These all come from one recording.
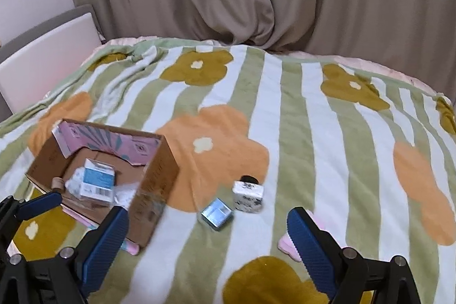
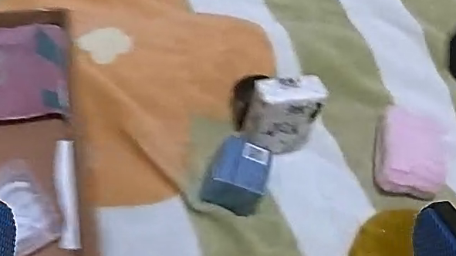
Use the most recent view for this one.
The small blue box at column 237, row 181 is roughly 1.5 in across.
